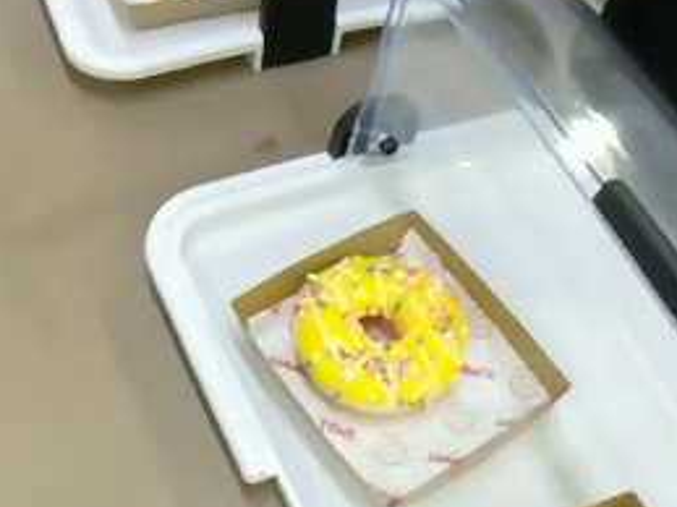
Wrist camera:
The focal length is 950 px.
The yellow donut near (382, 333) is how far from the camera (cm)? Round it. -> About 51 cm.
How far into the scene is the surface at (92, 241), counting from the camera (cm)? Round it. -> 55 cm.
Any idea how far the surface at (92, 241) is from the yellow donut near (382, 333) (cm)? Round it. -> Around 18 cm, point to point.
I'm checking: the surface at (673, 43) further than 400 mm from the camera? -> Yep.
